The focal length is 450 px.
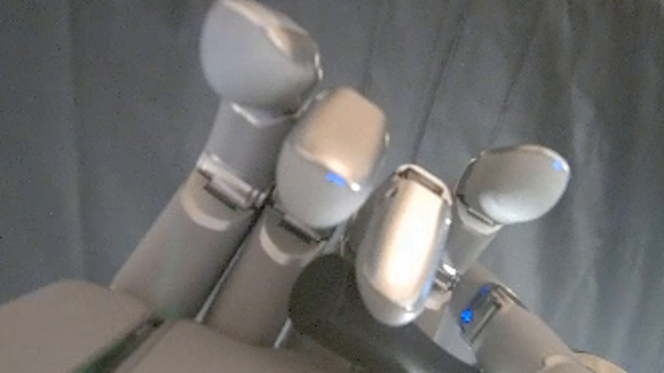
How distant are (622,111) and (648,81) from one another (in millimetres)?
51

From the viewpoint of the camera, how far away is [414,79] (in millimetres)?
545

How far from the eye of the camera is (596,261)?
75.3 centimetres

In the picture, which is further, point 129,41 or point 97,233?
point 97,233

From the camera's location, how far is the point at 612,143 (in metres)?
0.666

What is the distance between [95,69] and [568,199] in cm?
65.2

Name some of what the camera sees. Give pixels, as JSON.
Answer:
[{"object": "black handle", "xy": [380, 347]}]

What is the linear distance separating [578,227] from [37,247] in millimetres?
759

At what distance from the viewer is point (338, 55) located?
511 mm

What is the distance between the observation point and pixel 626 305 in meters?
0.823

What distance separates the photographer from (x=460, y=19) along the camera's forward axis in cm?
53.3

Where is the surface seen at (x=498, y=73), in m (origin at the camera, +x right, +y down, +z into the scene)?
(0.212, -0.130, 0.571)

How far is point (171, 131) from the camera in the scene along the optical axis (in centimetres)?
49.6

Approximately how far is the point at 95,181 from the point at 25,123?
77mm

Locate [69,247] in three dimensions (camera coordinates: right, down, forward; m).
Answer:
(-0.293, 0.066, 0.513)

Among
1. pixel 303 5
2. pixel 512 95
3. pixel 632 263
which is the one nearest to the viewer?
pixel 303 5

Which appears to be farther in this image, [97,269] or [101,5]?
[97,269]

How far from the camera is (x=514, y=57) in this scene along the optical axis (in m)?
0.570
